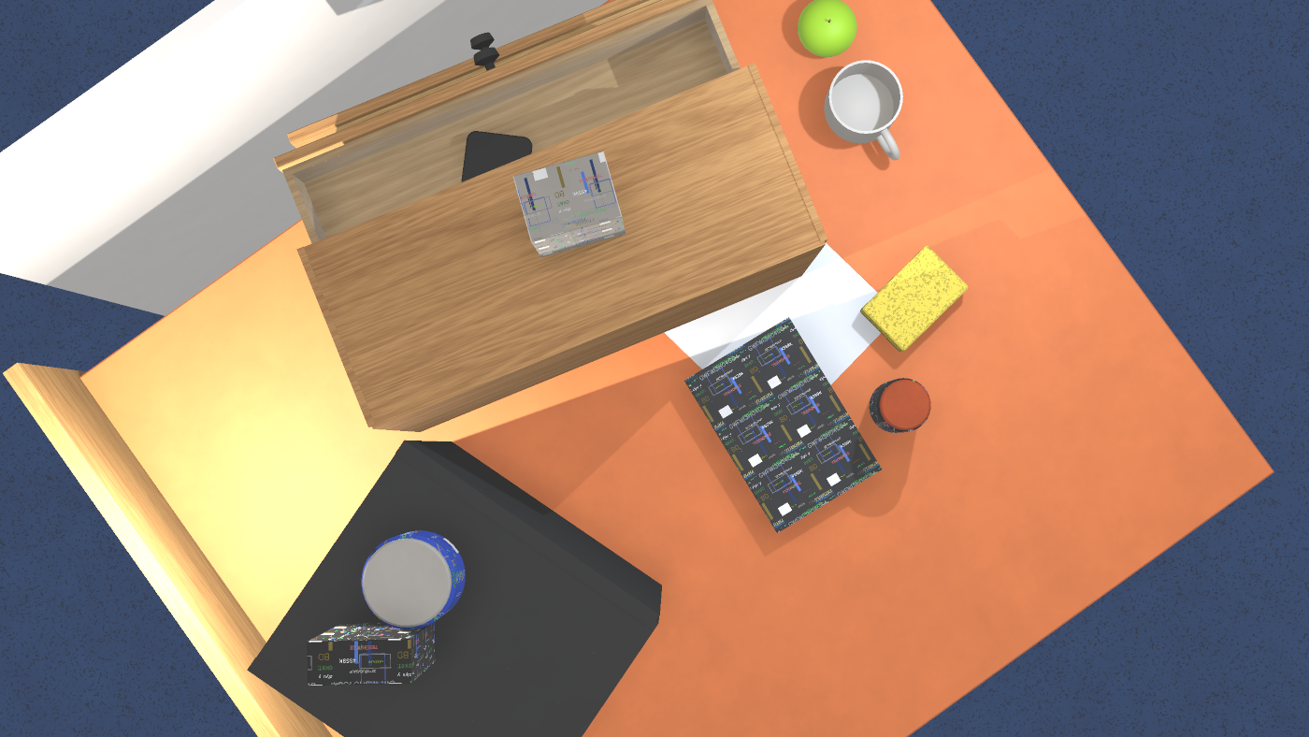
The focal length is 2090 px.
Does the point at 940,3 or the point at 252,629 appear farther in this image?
the point at 940,3

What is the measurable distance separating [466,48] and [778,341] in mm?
876

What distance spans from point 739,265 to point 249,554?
764 millimetres

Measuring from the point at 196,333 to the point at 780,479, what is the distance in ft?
2.367

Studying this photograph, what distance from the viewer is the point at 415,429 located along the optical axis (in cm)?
241.4

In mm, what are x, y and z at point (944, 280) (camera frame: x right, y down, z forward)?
(343, -104, 2465)

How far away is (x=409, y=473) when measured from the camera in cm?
205.4

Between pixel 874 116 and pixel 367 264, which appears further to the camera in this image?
pixel 874 116

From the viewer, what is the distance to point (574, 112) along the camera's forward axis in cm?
221.3

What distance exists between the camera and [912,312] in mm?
2464

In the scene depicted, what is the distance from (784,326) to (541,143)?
42.4cm

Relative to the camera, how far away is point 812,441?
246.8cm

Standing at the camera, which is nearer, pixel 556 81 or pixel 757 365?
pixel 556 81

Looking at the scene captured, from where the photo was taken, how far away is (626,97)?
87.12 inches

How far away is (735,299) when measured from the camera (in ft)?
7.979

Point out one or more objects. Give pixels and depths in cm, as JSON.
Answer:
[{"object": "jar", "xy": [412, 579], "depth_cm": 193.7}]

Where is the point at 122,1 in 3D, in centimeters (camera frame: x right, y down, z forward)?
(-88.7, -61.2, 348.3)

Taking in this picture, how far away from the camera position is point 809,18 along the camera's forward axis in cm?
246.0
